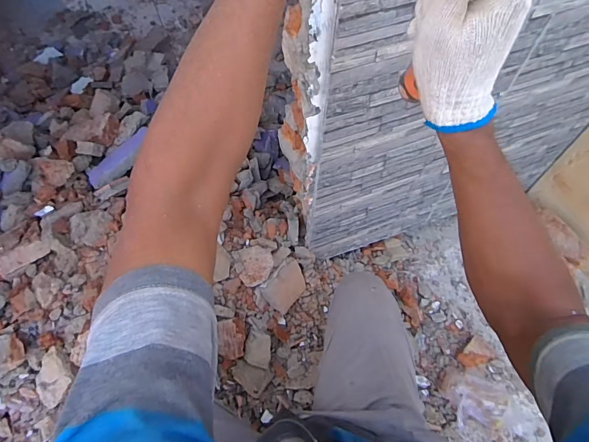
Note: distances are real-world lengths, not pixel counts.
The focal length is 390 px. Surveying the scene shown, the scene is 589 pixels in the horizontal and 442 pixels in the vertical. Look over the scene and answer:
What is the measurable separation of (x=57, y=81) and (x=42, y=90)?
70mm

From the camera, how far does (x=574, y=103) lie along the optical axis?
89.0 centimetres

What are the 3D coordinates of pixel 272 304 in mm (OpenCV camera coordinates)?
(-52, 197, 919)

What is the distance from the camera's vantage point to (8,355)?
739mm

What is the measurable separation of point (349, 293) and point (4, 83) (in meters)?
1.459

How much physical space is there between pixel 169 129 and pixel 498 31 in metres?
0.247

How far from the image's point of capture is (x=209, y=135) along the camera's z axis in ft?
0.958

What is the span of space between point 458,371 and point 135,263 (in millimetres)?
945

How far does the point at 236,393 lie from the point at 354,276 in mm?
358

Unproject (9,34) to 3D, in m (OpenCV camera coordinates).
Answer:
(-1.150, -0.750, 1.546)

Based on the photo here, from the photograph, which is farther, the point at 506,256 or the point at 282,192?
the point at 282,192

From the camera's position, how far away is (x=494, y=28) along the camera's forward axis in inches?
11.06

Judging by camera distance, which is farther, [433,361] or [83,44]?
[83,44]

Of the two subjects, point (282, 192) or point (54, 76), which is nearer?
point (282, 192)

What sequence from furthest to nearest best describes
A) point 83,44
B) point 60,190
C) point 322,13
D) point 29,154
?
1. point 83,44
2. point 29,154
3. point 60,190
4. point 322,13

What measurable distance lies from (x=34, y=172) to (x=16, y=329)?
0.400m

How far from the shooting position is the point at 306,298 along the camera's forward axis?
98.5 centimetres

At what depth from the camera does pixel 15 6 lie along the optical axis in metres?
1.606

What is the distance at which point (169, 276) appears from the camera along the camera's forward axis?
0.796 ft

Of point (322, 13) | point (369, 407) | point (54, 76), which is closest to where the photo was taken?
point (322, 13)

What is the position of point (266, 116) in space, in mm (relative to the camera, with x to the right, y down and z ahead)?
(-98, -360, 1344)

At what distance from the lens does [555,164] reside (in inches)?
44.11

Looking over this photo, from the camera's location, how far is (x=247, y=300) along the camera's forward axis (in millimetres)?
903
